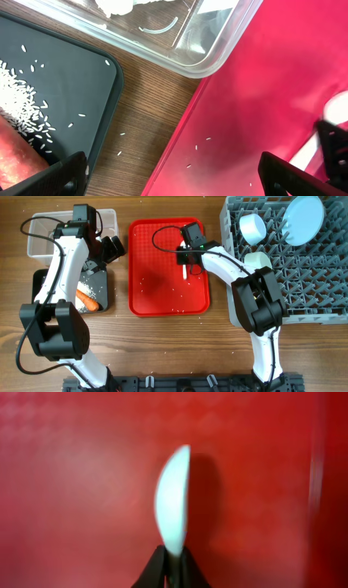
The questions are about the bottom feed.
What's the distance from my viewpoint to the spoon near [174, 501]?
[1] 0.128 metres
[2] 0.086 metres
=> 2
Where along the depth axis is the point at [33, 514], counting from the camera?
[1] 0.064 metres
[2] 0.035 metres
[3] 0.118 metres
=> 3
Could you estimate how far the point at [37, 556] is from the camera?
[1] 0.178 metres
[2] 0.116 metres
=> 2
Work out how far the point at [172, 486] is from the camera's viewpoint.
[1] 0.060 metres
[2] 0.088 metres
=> 2
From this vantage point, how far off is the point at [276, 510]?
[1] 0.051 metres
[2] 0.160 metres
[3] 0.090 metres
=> 3
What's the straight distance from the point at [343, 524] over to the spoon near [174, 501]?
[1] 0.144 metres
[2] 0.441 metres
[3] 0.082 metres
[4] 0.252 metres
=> 3
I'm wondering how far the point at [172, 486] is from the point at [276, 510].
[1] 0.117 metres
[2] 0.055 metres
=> 2
